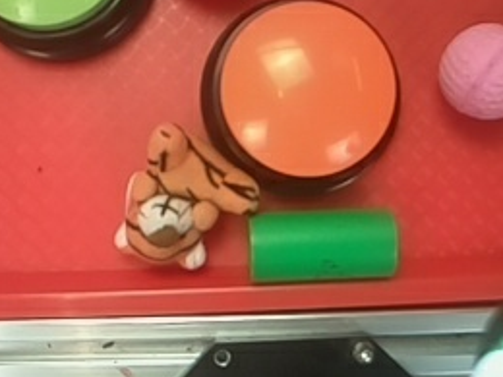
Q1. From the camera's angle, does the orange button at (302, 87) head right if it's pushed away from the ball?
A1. no

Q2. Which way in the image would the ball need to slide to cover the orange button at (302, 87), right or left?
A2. left

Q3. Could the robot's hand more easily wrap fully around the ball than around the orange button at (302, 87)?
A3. yes

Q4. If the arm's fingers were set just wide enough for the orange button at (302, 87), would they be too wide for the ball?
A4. yes

